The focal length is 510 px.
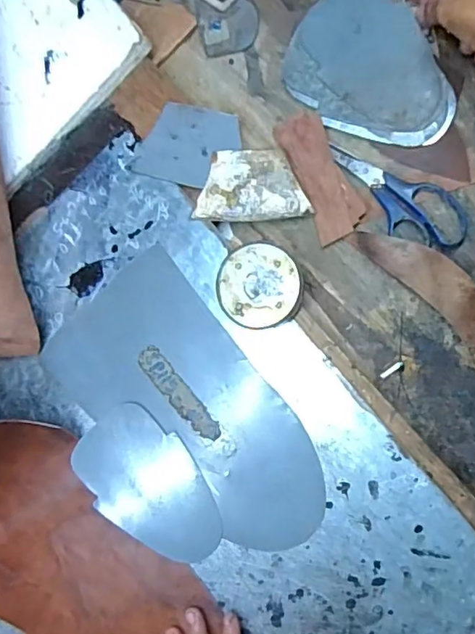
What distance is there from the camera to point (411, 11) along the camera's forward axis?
1.609 feet

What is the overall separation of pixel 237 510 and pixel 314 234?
0.914ft

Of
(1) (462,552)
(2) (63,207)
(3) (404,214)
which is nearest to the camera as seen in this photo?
(1) (462,552)

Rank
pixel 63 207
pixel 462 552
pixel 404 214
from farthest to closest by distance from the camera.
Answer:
pixel 63 207 > pixel 404 214 > pixel 462 552

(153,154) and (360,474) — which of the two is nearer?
(360,474)

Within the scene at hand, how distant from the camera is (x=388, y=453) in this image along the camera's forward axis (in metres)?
0.45

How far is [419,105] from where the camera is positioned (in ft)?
1.59

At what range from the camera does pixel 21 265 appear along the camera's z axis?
54.1 centimetres

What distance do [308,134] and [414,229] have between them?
0.446 ft

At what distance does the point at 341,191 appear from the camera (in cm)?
49.9

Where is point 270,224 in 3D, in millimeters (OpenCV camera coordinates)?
(36, -87, 521)

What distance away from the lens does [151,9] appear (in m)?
0.55

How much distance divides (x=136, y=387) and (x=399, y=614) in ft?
1.07

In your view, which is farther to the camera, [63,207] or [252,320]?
[63,207]

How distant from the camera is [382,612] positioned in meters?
0.43

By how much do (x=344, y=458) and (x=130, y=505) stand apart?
0.707 feet

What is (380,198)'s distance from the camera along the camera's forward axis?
48.9cm

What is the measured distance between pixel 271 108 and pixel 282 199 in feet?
0.31

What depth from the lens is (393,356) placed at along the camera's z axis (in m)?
0.48

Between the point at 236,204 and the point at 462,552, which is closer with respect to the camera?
the point at 462,552

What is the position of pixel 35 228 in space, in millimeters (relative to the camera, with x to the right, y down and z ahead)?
(-198, -82, 546)

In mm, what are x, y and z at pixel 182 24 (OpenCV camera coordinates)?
(-49, -280, 548)

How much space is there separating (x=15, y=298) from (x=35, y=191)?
11.9cm
